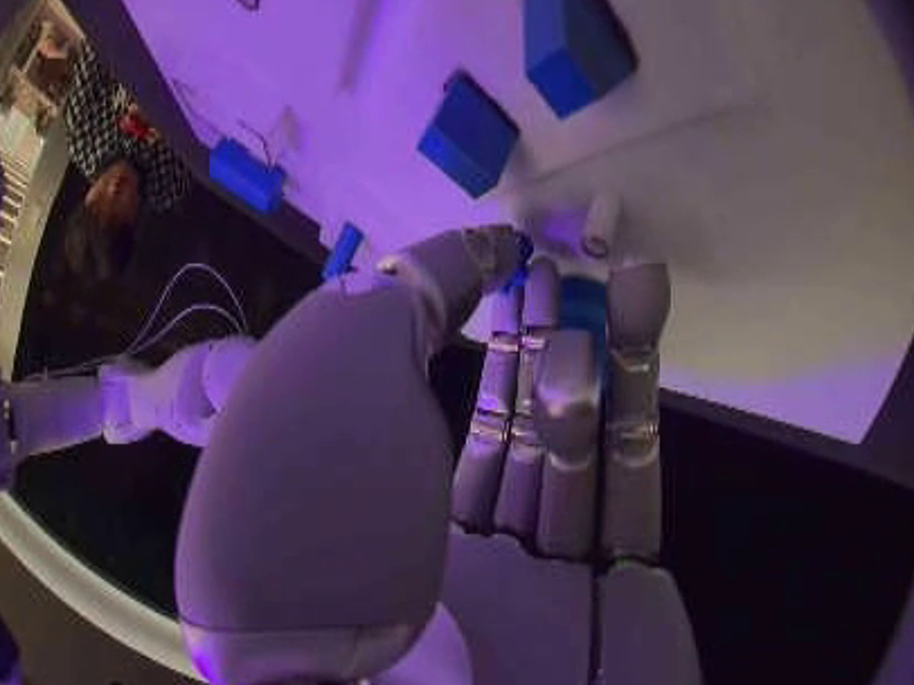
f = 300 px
Planning a pinch grasp on the blue block seen at 469,138: how wide is it? ~21 mm.
